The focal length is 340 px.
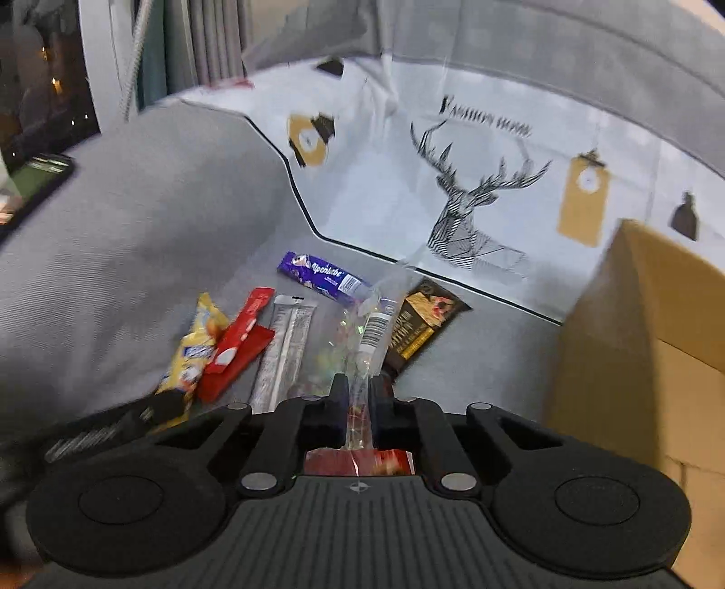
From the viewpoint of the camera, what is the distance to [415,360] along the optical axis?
0.275 meters

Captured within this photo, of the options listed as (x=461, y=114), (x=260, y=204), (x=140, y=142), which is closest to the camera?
(x=140, y=142)

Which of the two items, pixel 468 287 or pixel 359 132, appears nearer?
pixel 468 287

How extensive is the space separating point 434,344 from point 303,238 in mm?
176

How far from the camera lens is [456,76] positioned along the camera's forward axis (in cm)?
37.8

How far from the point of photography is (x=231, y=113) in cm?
26.1

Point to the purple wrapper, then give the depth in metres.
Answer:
(321, 275), 0.310 metres

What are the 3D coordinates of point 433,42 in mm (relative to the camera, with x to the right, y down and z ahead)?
(103, -374, 370)

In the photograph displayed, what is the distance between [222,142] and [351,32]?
0.344 meters

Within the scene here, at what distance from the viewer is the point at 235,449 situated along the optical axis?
0.236 feet

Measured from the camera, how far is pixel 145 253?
0.635 feet

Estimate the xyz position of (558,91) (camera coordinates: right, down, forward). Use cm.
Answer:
(26.4, -28.5, 33.0)

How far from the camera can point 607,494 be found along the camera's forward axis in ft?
0.141

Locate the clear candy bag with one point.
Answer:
(362, 335)

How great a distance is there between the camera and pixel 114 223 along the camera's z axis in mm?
174

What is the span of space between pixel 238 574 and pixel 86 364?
0.686ft

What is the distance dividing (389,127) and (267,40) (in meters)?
0.334

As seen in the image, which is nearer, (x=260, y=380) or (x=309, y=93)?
(x=260, y=380)

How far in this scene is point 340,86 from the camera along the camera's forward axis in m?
0.371
